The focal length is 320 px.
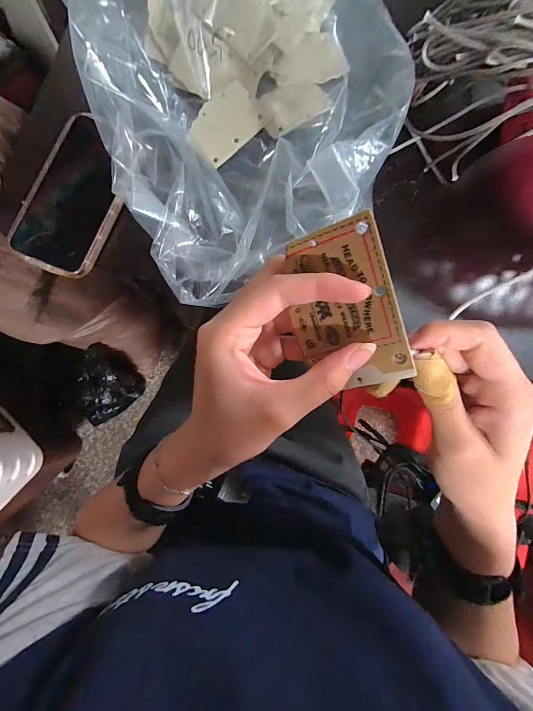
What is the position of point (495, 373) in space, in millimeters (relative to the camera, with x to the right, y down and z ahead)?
(115, 9, 158)

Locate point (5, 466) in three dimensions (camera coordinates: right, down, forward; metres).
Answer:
(-0.471, 0.200, 0.572)

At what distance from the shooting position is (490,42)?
262mm

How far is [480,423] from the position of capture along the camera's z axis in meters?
0.170

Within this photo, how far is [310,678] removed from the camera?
0.178m

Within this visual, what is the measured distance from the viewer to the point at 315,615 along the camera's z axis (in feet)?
0.658

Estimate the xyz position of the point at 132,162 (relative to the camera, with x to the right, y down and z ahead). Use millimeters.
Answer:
(-126, -182, 298)

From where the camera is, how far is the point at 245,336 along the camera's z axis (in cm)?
15.6

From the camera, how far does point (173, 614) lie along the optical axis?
0.601ft

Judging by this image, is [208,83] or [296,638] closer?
[296,638]

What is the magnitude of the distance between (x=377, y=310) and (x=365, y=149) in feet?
0.542

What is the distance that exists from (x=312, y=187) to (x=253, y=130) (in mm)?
124

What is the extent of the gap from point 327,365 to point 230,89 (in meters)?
0.335

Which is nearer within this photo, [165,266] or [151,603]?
[151,603]

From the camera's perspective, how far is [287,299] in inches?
5.99

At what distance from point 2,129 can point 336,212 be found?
38.2cm

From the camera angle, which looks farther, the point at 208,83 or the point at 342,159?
the point at 208,83

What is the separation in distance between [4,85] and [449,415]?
0.980 m

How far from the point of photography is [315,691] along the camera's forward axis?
17.5cm

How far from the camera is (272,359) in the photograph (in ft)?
0.648

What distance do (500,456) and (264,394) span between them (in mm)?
126

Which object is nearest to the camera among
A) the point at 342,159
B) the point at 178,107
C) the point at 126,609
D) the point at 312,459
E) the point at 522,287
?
the point at 126,609

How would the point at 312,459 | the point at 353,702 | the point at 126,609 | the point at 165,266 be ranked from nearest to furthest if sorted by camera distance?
the point at 353,702 < the point at 126,609 < the point at 165,266 < the point at 312,459
